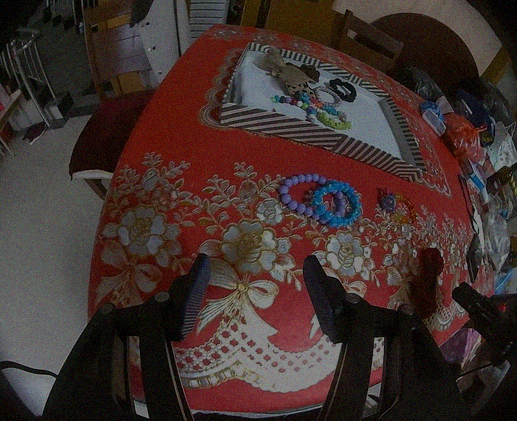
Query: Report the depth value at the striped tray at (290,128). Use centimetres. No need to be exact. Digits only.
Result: 22
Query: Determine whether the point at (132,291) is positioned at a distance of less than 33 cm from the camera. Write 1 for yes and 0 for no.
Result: 1
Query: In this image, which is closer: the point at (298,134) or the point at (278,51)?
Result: point at (298,134)
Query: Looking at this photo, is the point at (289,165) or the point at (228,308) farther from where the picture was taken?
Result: point at (289,165)
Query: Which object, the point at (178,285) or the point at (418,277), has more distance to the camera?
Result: point at (418,277)
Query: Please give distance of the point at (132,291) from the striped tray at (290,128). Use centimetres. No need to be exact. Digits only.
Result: 24
